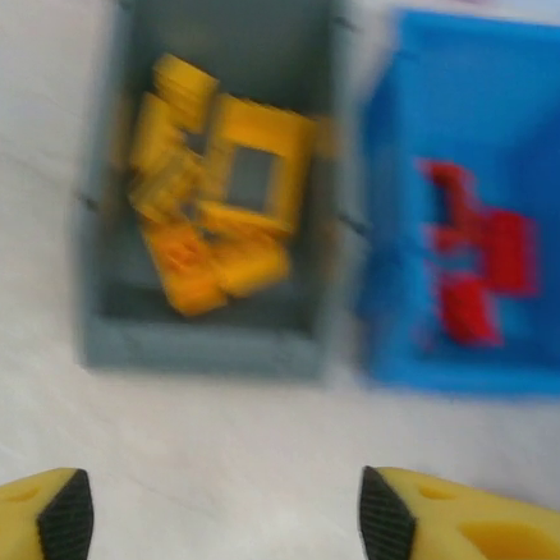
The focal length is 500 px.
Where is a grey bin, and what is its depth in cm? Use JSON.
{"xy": [275, 50], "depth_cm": 36.0}
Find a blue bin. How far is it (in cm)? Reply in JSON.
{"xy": [526, 104], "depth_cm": 37.7}
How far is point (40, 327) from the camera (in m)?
0.357
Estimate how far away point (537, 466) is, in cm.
35.7
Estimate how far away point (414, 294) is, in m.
0.266
